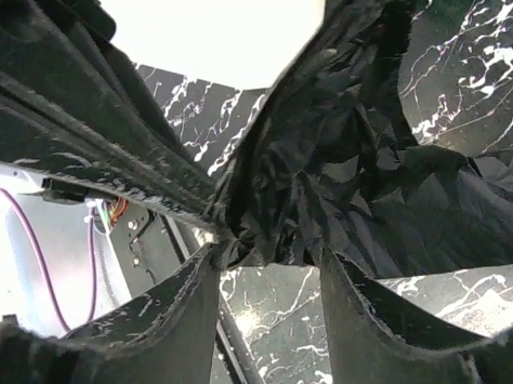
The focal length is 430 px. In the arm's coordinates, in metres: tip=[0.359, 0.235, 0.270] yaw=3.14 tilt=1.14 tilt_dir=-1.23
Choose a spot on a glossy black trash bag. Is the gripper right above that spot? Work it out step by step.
Glossy black trash bag: at (509, 195)
Spot straight below the gripper: (461, 260)
Gap right in the image ≈ 0.045 m
Gap up in the image ≈ 0.046 m
Image right, in the arm's axes = (cos(yaw), sin(yaw)) = (cos(3.14), sin(3.14)) = (-1.000, 0.002)
Image up, in the arm's axes = (-sin(yaw), cos(yaw)) = (-0.002, -1.000)
Move = gap right × image right + gap up × image up = 0.045 × (-1.000, 0.002) + 0.046 × (-0.002, -1.000) = (-0.045, -0.046) m
Target = tip + move = (0.359, 0.235) + (-0.045, -0.046) = (0.314, 0.189) m
Distance to move = √((-0.045)² + (-0.046)²) = 0.064 m
Lined up (within 0.02 m)? 0.064 ≥ 0.02, so no
